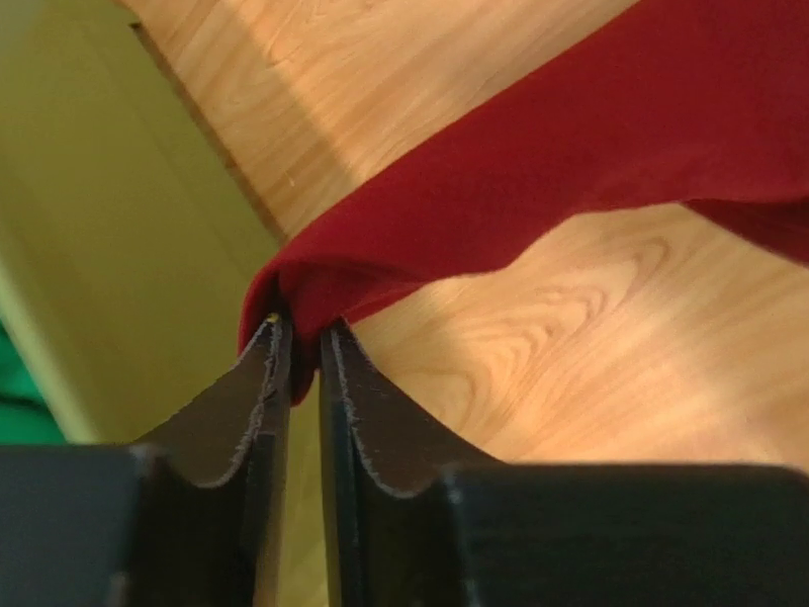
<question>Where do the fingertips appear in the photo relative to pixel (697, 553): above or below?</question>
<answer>Above.</answer>
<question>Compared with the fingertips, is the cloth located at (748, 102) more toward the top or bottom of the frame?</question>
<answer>Top.</answer>
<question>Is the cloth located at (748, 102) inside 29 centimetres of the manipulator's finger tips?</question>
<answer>Yes.</answer>
